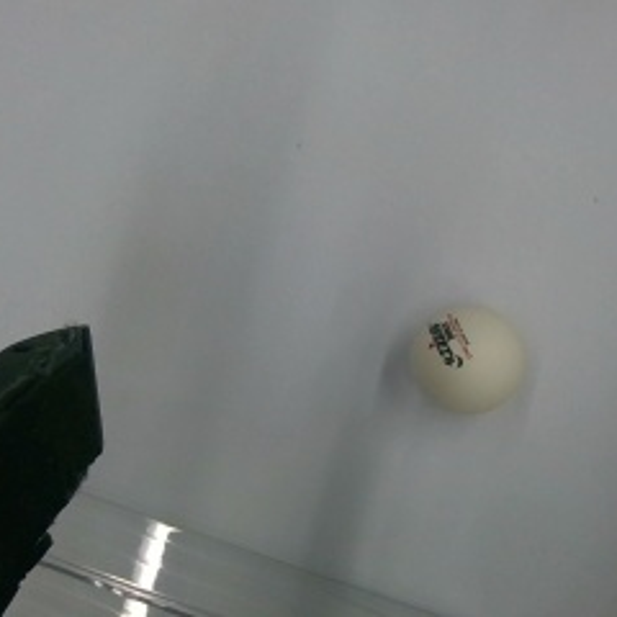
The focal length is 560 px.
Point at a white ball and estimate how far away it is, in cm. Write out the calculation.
Position in the image: (466, 348)
Edge pixels: (429, 321), (505, 397)
Size in the image = √((505 - 429)² + (397 - 321)²) = 107 px
Physical size ≈ 3.7 cm
Depth = focal length · physical size / size in the image = 560 · 3.7 / 107 = 19.4 cm
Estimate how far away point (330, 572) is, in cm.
22.7
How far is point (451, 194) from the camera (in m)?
0.239
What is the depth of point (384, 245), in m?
0.241
